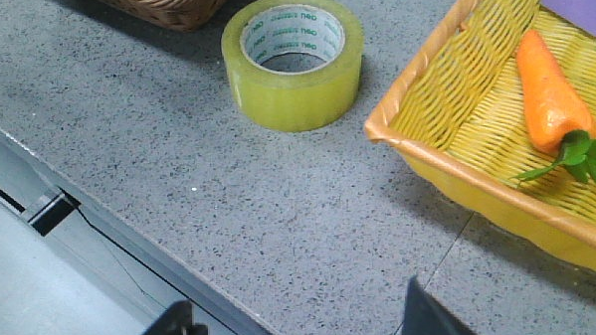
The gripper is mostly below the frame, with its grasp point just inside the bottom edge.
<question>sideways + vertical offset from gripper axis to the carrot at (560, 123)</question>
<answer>Right by 171 millimeters / up by 4 millimeters.</answer>
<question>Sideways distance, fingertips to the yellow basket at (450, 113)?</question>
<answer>Right by 109 millimeters.</answer>
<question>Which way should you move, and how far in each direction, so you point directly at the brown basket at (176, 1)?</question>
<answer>Left by 95 millimeters / up by 80 millimeters.</answer>
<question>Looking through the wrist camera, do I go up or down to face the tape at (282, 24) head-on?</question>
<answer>Up.</answer>
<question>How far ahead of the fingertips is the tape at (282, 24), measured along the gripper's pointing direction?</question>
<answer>~344 millimeters.</answer>
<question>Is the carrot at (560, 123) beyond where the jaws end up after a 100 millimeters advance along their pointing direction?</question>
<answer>Yes.</answer>
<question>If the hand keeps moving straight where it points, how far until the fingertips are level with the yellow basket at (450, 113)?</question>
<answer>~255 millimeters.</answer>
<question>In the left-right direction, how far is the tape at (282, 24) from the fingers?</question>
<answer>Left by 14 millimeters.</answer>
